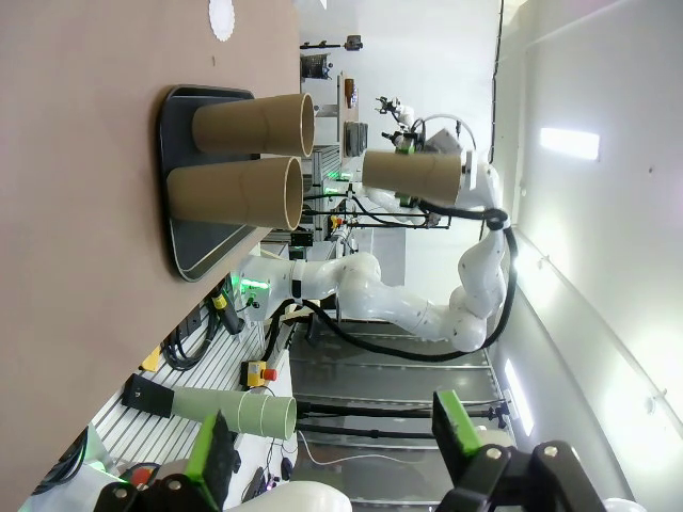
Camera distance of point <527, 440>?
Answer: It's roughly 289.8 cm from the lens.
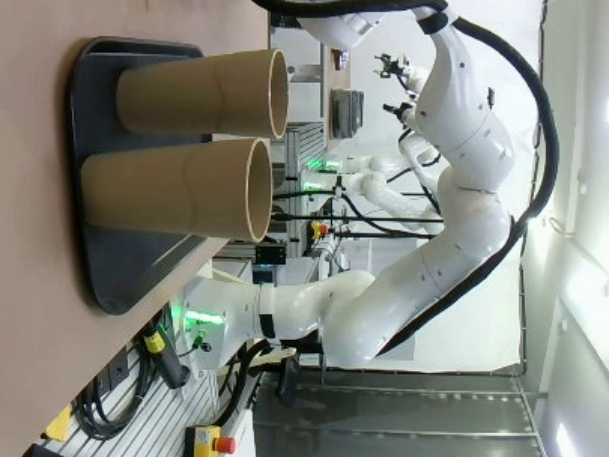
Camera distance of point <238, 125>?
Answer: It's roughly 47.7 cm from the lens.
